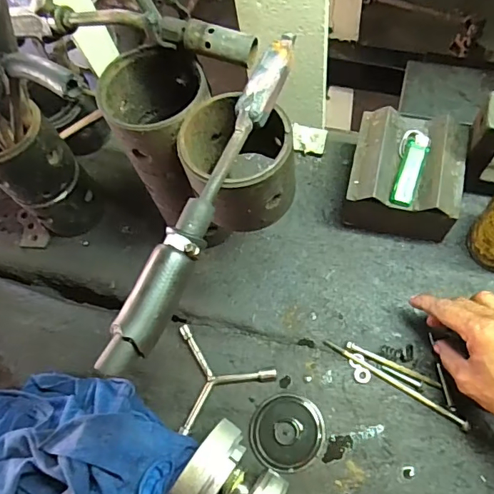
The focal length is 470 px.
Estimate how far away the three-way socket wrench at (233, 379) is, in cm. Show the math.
Edge pixels: (185, 323), (185, 435)
True span parallel to the image plane ≈ 12.1 cm
Span in the image = 435 - 323 = 112 px
Depth = focal length · true span / span in the image = 470 · 12.1 / 112 = 50.8 cm
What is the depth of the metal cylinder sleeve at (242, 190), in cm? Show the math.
Edge pixels: (236, 92), (236, 231)
True span parallel to the image plane ≈ 11.4 cm
Span in the image = 231 - 92 = 139 px
Depth = focal length · true span / span in the image = 470 · 11.4 / 139 = 38.5 cm
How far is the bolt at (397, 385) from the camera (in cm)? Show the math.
Edge pixels: (325, 340), (469, 428)
True span parallel to the image plane ≈ 17.7 cm
Span in the image = √((469 - 325)² + (428 - 340)²) = 169 px
Depth = focal length · true span / span in the image = 470 · 17.7 / 169 = 49.2 cm
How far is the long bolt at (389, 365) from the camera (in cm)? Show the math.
Edge pixels: (345, 344), (441, 386)
True span parallel to the image plane ≈ 11.1 cm
Span in the image = √((441 - 345)² + (386 - 344)²) = 105 px
Depth = focal length · true span / span in the image = 470 · 11.1 / 105 = 49.7 cm
